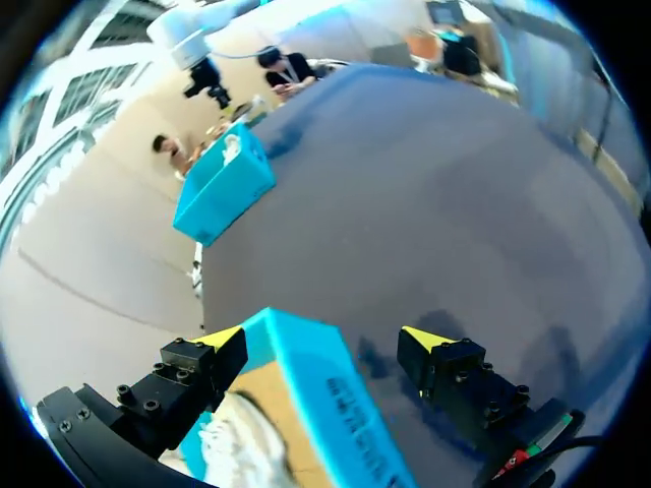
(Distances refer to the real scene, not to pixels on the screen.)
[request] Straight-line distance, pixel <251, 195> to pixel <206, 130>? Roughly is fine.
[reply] ~228 cm
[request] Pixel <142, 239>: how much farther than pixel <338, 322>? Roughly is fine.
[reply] ~118 cm
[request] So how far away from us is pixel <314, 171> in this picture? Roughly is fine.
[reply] ~49 cm
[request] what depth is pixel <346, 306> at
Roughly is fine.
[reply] ~31 cm
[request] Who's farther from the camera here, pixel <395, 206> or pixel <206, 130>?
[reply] pixel <206, 130>
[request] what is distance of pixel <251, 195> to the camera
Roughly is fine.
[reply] ~55 cm
